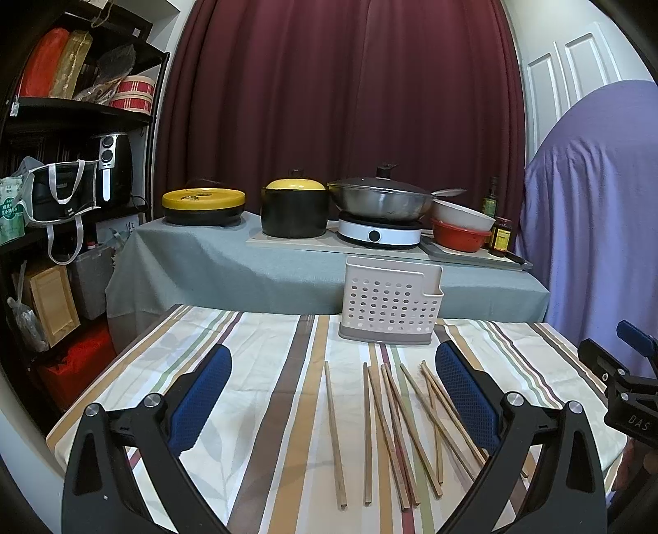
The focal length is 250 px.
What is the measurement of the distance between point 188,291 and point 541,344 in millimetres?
960

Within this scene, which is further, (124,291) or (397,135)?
(397,135)

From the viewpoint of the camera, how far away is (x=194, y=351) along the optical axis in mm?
375

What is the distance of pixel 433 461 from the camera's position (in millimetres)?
217

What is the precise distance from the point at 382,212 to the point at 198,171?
0.92 meters

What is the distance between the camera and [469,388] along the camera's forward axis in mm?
79

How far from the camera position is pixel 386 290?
434mm

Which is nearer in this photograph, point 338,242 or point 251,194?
point 338,242

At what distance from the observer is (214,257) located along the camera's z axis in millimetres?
611

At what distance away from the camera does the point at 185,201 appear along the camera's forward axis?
0.62 metres

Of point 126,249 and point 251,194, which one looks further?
point 251,194

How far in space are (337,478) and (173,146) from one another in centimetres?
131.8

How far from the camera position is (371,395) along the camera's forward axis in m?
0.33

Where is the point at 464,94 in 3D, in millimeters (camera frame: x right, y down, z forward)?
(615, -852, 823)

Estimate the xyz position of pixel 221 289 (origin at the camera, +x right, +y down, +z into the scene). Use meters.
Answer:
(-0.298, 0.034, 0.632)

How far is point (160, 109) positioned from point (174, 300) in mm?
924

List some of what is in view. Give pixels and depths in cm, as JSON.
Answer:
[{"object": "table", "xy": [263, 410], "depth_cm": 28.4}]

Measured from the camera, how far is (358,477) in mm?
204
